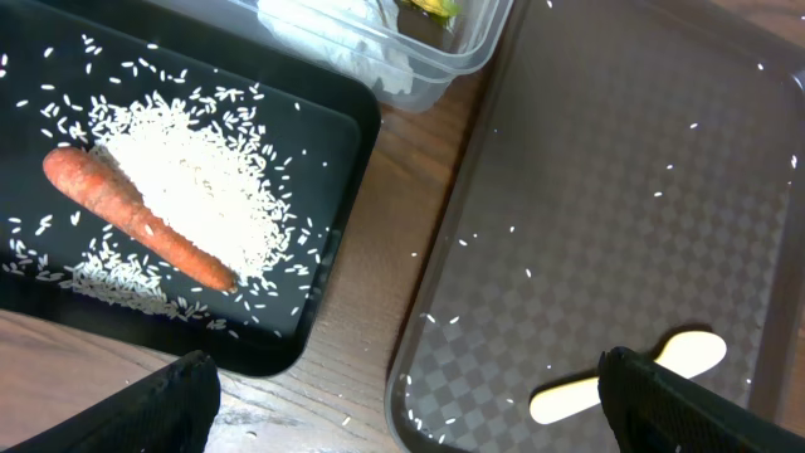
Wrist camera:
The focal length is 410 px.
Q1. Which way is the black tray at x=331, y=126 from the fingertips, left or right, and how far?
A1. Left 5.2 cm.

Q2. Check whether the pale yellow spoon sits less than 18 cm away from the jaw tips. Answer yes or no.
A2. No.

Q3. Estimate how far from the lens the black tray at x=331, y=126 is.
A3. ~28.7 cm.

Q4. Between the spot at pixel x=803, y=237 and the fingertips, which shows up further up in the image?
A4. The spot at pixel x=803, y=237.

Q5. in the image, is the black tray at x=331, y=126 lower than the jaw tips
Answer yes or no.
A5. No.

